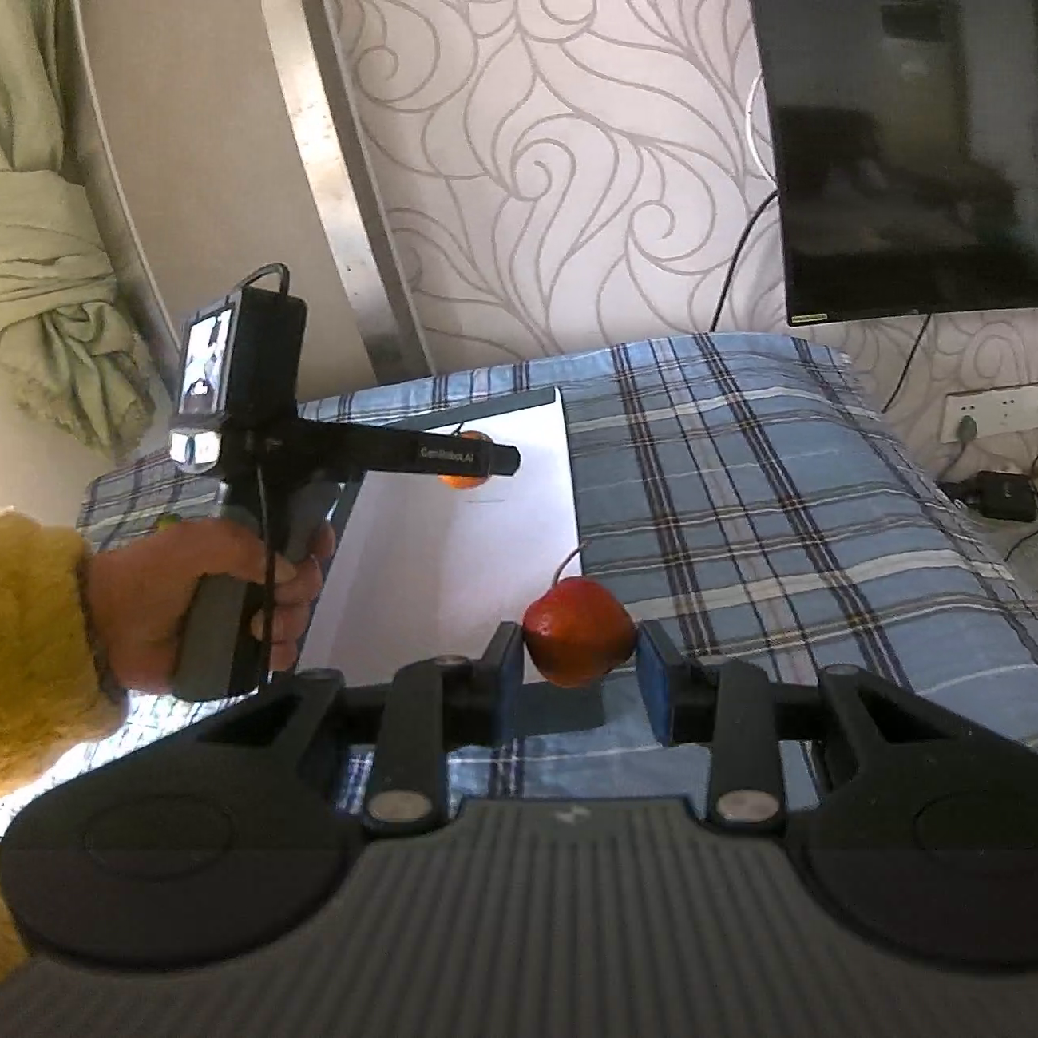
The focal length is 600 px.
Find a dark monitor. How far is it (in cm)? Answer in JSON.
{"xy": [967, 152], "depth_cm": 48.6}
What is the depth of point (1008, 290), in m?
0.586
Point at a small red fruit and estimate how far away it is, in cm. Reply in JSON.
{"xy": [581, 632], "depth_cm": 13.4}
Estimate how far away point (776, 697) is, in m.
0.086
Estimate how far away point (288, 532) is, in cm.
24.6
